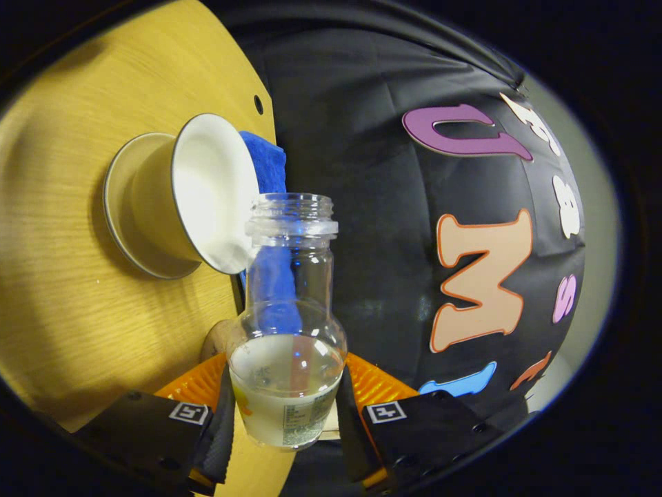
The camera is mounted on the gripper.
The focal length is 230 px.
Question: Q: distance between the surface at column 307, row 322 and the surface at column 352, row 175?
Answer: 43 cm

Question: Q: distance between the surface at column 432, row 246 and the surface at column 390, row 211?
Answer: 12 cm

Question: Q: distance between the surface at column 398, row 130 and the surface at column 360, row 192?
Answer: 21 cm

Question: Of the two, the surface at column 307, row 322 and the surface at column 334, row 103, which one is farther back?
Answer: The surface at column 334, row 103

Question: Give me the depth of the surface at column 390, row 211.
Answer: 45 cm

Question: camera to the surface at column 398, row 130 distance pls
Answer: 44 cm

Question: So how far away from us is the surface at column 432, row 246 in this picture?
Answer: 43 cm

Question: Quick one: depth of the surface at column 360, row 192?
Answer: 46 cm

